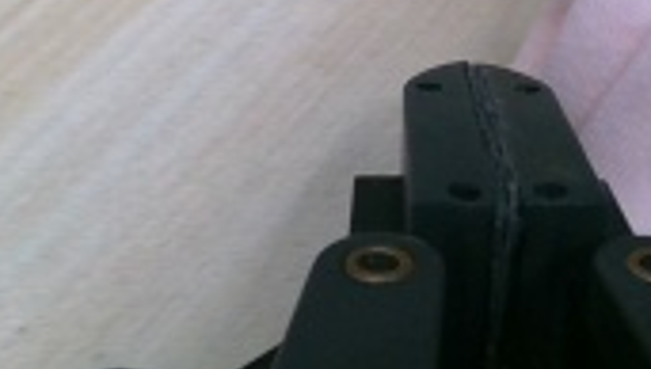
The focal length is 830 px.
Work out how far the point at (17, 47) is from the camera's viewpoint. 122 mm
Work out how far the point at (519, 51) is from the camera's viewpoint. 120 mm
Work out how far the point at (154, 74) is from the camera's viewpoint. 120 mm
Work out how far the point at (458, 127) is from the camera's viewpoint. 76 mm
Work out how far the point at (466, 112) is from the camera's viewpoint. 79 mm
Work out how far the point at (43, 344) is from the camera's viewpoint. 107 mm
